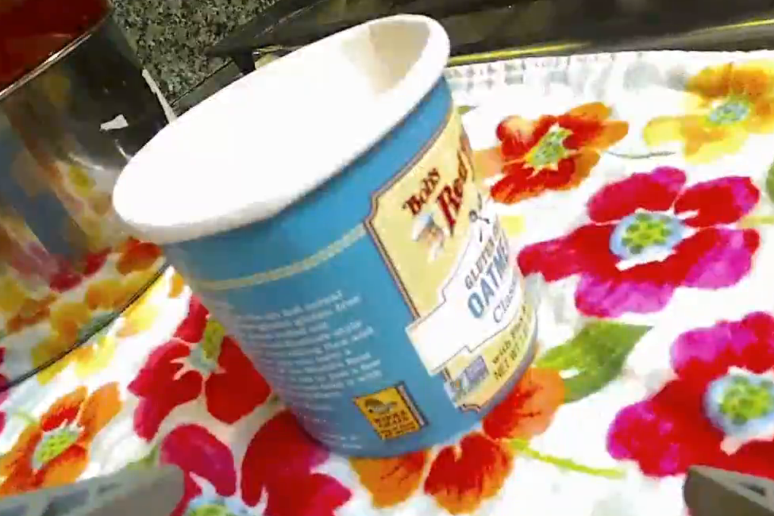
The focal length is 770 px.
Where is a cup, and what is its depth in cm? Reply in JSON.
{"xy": [314, 203], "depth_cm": 14.6}
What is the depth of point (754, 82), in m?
0.253
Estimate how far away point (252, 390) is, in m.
0.239
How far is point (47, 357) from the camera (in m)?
0.311
